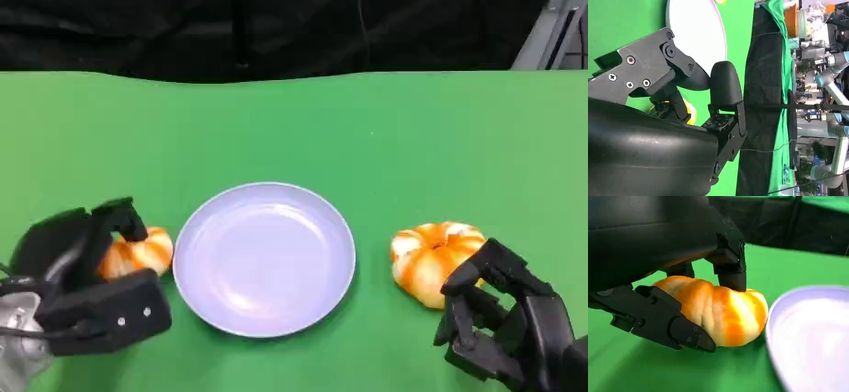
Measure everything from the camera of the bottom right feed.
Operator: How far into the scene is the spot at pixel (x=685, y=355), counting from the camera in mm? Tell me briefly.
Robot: About 144 mm.
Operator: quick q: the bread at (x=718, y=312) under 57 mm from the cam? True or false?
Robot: false
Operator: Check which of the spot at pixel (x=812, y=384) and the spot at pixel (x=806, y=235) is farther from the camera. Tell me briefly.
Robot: Probably the spot at pixel (x=806, y=235).
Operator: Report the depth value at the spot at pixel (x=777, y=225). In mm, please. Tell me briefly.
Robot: 687 mm or so.
